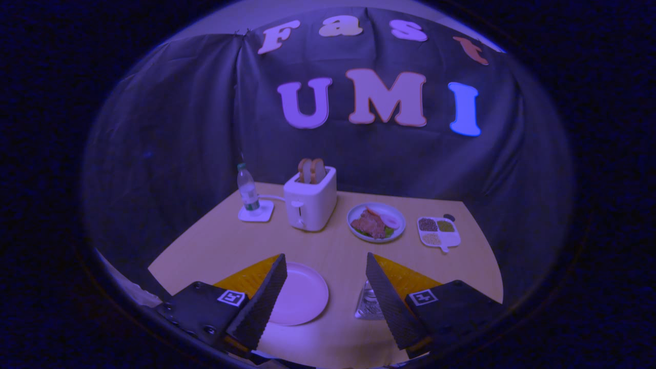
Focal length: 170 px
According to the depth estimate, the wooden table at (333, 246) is 46 centimeters from the camera.
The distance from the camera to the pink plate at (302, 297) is 30 centimeters.
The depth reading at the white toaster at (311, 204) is 46 centimeters.
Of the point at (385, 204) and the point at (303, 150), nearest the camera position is the point at (385, 204).
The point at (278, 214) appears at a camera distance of 60 centimeters.
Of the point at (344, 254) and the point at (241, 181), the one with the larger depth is the point at (241, 181).
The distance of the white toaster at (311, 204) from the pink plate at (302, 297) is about 28 centimeters.
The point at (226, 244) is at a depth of 45 centimeters.
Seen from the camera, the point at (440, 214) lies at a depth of 56 centimeters.
